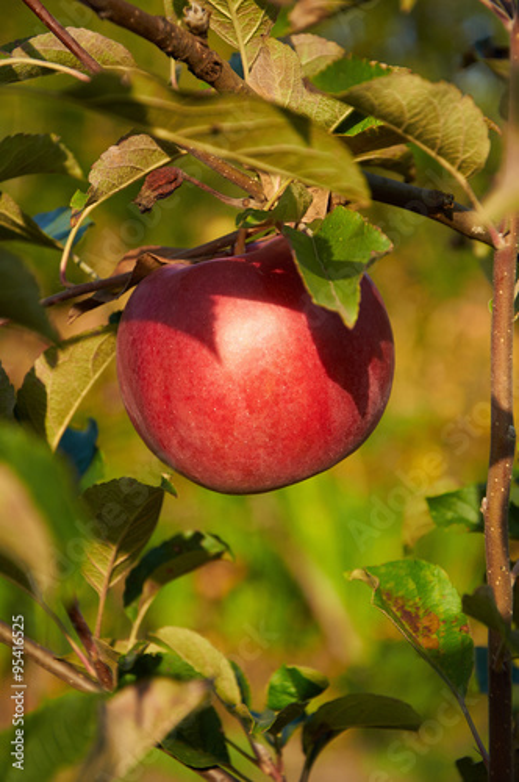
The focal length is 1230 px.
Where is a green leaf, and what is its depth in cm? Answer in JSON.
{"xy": [230, 130], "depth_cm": 28.4}
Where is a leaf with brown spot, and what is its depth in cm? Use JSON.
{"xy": [425, 615], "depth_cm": 37.6}
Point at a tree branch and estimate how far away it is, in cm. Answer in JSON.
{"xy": [429, 205], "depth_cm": 34.0}
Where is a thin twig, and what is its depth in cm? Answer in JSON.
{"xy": [153, 249], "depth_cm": 40.3}
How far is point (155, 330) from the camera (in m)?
0.376
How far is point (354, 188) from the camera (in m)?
0.287
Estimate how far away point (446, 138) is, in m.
0.324
